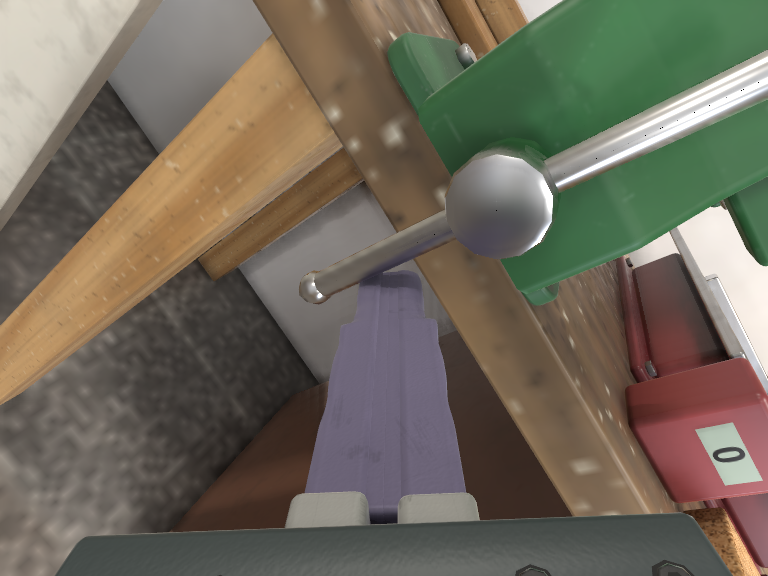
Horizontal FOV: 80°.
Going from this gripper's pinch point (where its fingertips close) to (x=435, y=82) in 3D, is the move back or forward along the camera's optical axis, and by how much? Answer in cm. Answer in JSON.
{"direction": "forward", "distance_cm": 7.2}

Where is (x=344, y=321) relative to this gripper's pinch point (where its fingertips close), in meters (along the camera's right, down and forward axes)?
(-0.105, 0.085, 1.011)

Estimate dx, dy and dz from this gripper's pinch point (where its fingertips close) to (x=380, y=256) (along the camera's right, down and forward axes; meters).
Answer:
(-0.004, -0.012, -0.021)

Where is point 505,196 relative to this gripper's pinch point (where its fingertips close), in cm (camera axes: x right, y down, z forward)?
(2.9, -2.5, -5.1)

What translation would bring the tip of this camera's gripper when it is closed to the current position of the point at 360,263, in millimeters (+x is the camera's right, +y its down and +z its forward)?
(-11, -10, -17)

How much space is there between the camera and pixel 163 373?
38.25 inches

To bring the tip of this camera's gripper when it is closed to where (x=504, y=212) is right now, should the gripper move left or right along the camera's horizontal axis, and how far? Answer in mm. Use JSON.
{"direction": "right", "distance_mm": 29}

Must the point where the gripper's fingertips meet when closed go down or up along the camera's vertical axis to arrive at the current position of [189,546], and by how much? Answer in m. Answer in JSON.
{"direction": "down", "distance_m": 0.032}

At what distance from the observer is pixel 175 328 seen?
103.3cm

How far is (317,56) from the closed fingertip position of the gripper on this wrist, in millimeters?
158

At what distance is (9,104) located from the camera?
21.36 inches

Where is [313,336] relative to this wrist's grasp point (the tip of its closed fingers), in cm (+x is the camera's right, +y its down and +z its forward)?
(-19.5, 13.1, 107.4)

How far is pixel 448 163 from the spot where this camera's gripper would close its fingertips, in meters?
0.05

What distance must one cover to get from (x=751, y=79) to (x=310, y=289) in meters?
0.13

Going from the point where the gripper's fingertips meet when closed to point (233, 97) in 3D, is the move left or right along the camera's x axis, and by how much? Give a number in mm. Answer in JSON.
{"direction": "left", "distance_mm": 105}

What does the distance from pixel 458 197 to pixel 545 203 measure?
0.073 ft

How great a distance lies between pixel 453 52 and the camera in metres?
0.30

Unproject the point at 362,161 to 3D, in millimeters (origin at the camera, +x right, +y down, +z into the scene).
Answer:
(-13, -74, 266)

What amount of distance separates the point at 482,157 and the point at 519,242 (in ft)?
0.08

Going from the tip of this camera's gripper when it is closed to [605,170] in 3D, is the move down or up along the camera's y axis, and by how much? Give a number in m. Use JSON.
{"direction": "up", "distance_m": 0.031}
